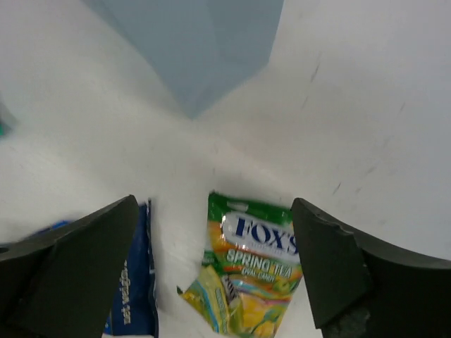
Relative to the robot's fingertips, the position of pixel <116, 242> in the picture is lower.
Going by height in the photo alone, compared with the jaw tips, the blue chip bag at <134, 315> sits lower.
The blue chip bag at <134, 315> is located 19.4cm from the end effector's fingertips.
